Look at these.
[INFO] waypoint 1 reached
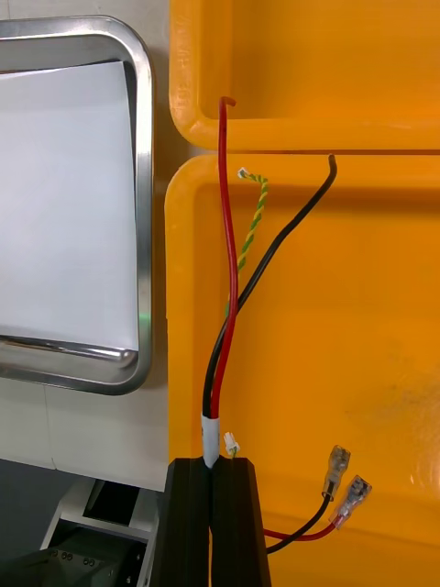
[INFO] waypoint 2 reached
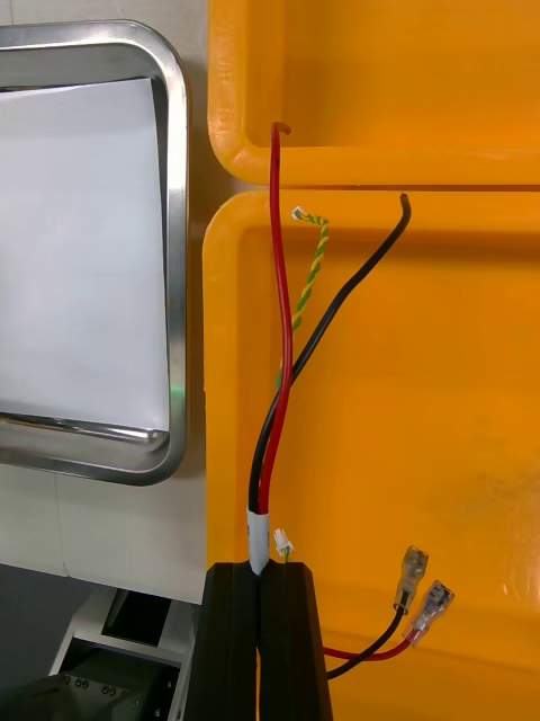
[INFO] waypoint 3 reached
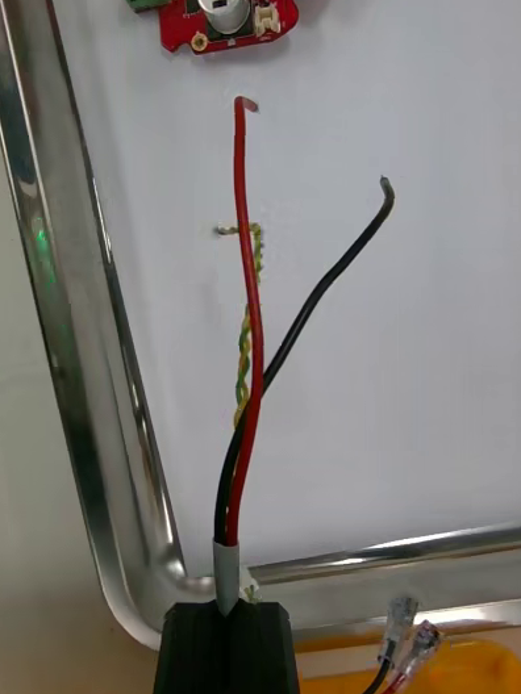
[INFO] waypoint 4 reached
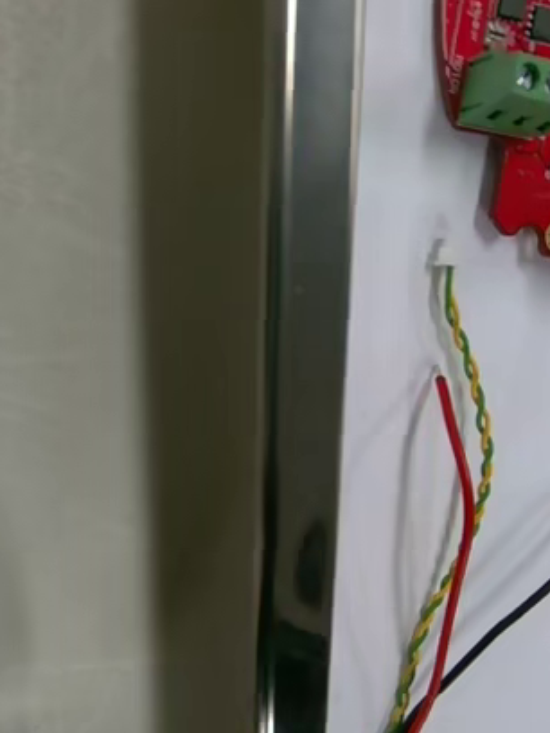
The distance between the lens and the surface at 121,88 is 103 mm.
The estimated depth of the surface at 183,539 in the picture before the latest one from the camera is 224 mm.
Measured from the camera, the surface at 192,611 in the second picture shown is 616 mm away.
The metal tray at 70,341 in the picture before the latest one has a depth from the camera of 186 mm.
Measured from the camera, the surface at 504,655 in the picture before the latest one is 231 mm away.
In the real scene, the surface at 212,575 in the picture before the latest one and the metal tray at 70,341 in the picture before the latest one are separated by 121 mm, point to point.
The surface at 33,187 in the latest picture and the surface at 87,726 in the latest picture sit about 90 mm from each other.
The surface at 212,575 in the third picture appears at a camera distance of 225 mm.
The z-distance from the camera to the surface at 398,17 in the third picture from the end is 219 mm.
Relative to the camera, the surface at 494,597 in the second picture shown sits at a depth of 281 mm.
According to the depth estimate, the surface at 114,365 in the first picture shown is 295 mm from the camera.
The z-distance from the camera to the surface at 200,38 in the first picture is 177 mm.
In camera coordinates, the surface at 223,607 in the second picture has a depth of 90 mm.
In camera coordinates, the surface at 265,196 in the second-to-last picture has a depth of 206 mm.
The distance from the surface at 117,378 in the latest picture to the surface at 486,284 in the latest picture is 74 mm.
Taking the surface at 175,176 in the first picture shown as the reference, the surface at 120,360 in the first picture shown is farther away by 103 mm.
